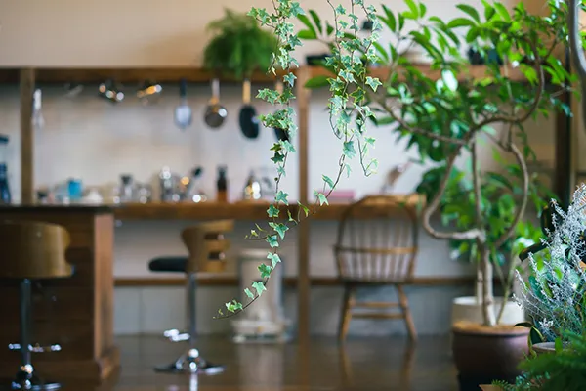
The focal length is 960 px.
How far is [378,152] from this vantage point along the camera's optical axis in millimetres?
7207

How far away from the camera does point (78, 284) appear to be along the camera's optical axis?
514 centimetres

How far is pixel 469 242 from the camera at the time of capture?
6172 millimetres

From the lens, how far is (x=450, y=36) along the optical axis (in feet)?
12.5

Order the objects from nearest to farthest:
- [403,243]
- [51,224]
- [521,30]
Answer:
[521,30] → [51,224] → [403,243]

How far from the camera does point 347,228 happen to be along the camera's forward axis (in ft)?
23.0

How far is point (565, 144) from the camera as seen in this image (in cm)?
655

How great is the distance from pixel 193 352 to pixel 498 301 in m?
1.74

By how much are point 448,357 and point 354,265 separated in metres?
1.05

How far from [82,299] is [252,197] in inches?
79.7

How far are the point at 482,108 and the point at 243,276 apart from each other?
3.08 metres

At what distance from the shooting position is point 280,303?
22.4ft

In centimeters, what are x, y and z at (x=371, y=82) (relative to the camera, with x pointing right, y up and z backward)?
(18, 26, -221)

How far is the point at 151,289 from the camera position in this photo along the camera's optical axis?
7.11 meters

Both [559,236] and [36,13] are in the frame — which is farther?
[36,13]

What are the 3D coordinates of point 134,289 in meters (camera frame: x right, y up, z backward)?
(-1.18, -0.70, -7.11)

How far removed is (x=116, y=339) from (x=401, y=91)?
3.38 metres

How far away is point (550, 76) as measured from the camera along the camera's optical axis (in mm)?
6410

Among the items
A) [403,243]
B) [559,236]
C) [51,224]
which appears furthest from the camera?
[403,243]

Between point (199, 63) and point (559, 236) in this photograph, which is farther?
point (199, 63)

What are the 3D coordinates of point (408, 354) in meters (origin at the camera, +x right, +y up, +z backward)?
(0.73, -1.00, -6.00)

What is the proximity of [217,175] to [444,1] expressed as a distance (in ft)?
7.12

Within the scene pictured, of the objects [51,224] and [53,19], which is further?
[53,19]
